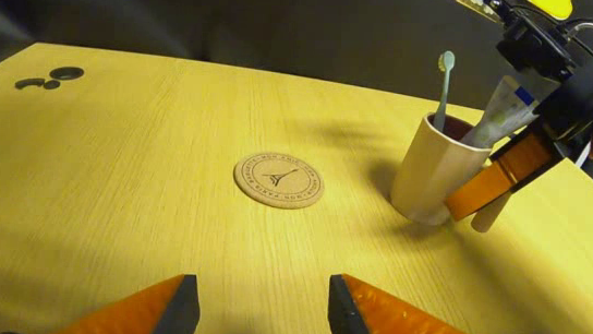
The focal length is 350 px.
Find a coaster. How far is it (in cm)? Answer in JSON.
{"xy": [278, 180], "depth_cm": 33.7}
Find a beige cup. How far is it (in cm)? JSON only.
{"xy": [438, 166], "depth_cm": 29.3}
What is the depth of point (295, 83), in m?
0.613
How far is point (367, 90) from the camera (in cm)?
67.1
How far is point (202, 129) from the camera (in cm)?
40.4
